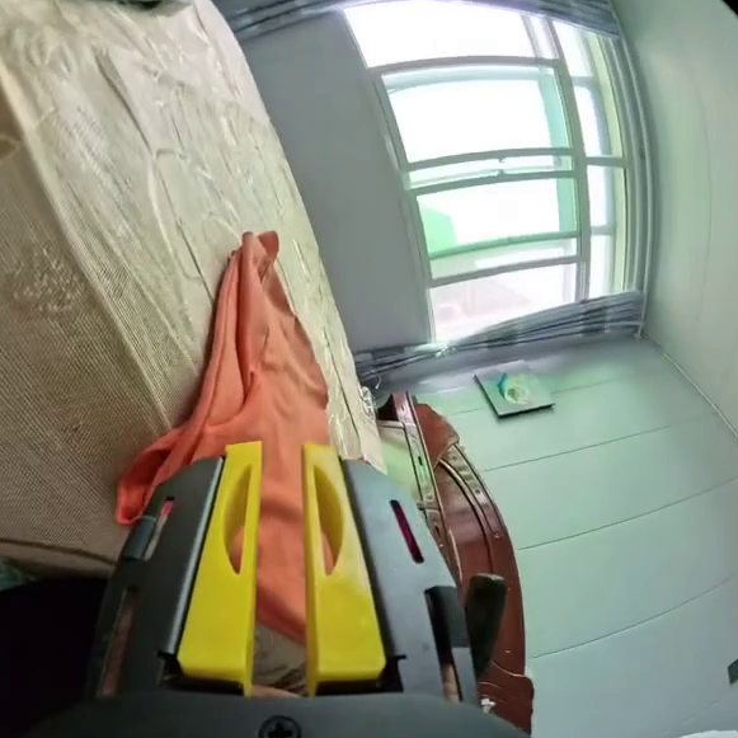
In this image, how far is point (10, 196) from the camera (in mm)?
102

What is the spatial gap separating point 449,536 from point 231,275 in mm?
1953

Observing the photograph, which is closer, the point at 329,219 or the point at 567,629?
the point at 567,629

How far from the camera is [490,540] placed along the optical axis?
6.433 ft

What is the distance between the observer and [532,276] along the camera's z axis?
3346 mm

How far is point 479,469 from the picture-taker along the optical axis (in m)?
2.53

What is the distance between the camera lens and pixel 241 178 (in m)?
0.61

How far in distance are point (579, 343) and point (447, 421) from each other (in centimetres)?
176.0

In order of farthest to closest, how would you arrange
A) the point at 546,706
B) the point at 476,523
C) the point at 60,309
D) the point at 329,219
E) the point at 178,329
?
the point at 329,219
the point at 476,523
the point at 546,706
the point at 178,329
the point at 60,309

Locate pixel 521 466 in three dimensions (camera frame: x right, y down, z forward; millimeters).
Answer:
(1133, 645, 2478)

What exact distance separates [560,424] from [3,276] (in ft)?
10.36

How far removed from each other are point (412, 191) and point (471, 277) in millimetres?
930

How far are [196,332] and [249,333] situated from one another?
8.5 cm

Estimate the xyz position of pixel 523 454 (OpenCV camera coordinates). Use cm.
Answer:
(118.2, 57.3, 256.8)

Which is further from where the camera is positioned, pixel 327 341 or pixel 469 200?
pixel 469 200

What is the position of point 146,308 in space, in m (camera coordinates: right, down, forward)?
(-0.127, -0.042, 0.186)

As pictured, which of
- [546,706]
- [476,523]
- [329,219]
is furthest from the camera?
[329,219]

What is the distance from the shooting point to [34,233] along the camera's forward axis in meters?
0.12

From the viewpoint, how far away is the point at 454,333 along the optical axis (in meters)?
3.54

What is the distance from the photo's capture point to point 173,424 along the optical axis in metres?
0.19

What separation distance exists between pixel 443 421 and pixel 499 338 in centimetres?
106.0

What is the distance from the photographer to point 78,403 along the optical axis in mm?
139

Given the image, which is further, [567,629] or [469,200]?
[469,200]
